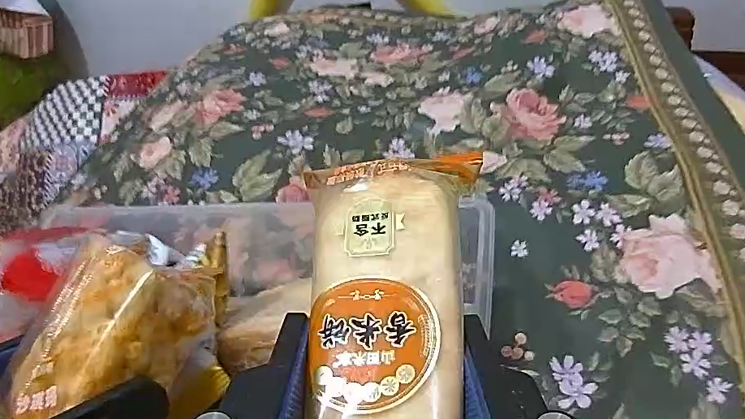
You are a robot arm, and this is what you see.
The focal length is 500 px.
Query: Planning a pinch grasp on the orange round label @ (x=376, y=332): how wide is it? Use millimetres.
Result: It's about 28 millimetres across.
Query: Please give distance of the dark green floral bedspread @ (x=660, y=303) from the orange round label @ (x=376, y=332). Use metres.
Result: Straight line: 0.184 metres.
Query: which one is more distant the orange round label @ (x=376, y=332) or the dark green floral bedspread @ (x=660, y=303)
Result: The dark green floral bedspread, by depth.
